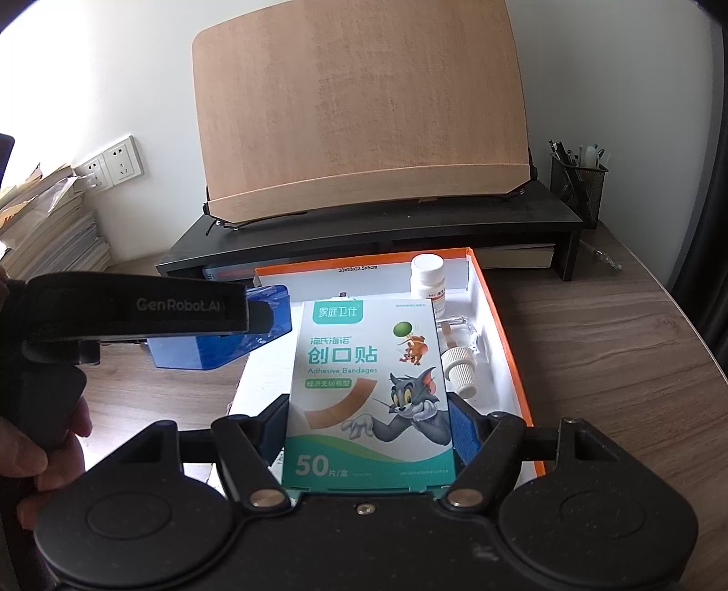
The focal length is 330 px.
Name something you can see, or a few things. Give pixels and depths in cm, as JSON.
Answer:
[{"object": "orange-rimmed white cardboard tray", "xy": [510, 364], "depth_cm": 21.7}, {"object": "white pill bottle", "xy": [429, 282], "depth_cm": 29.8}]

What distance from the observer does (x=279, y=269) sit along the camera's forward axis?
1.170 ft

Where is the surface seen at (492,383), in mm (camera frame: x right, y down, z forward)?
(100, 51, 251)

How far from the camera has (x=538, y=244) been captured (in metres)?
0.343

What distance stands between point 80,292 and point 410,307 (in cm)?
13.6

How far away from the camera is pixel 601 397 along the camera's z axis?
0.228m

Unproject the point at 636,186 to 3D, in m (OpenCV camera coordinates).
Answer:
(0.503, -0.246, 0.443)

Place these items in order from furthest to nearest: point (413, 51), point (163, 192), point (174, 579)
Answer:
point (163, 192) > point (413, 51) > point (174, 579)

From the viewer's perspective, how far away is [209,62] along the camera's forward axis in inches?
11.91

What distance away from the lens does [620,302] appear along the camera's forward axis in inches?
11.99

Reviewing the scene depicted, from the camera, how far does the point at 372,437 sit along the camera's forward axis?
4.71 inches

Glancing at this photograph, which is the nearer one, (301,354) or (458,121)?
(301,354)

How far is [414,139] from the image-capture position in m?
0.336

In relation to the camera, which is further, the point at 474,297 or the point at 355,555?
the point at 474,297

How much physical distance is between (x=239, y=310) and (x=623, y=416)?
0.927 ft

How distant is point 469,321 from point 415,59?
292mm

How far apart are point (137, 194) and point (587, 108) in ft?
2.671

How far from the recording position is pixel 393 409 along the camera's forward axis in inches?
5.00
